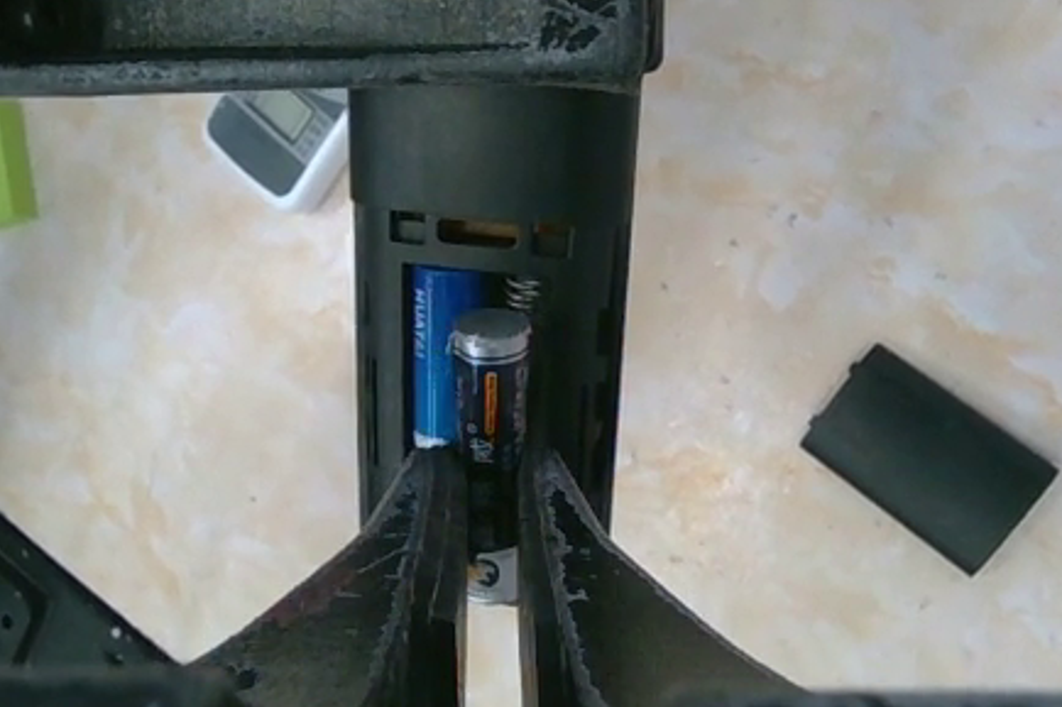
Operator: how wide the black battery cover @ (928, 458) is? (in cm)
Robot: 3.9
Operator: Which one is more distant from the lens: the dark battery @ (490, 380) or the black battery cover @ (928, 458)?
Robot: black battery cover
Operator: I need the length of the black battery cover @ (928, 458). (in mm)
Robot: 62
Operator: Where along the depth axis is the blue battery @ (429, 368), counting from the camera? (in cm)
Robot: 14.7
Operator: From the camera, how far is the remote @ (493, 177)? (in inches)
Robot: 5.4
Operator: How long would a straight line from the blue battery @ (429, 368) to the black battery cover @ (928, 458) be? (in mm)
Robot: 211
